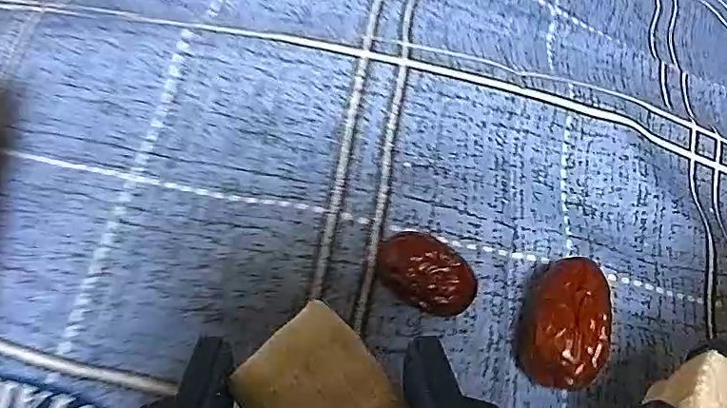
Q: How much jaw opening does the dark red date located at column 422, row 271 require? In centimeters, please. Number only.
A: 2.1
Q: Measure the pale cylinder chunk located at column 316, row 396 to the blue plaid cloth located at column 247, row 66, straight line. In centimeters, please. Number only.
A: 15.2
Q: What would a ruler say the dark red date located at column 422, row 271 is, lengthwise? In centimeters, please. Number only.
A: 3.3
Q: How much distance separates the camera from the dark red date located at column 422, row 271? In centimeters, please. Number only.
A: 17.0
Q: what is distance of the blue plaid cloth located at column 247, row 66 to the camera
In centimeters, please. Number only.
A: 22.5
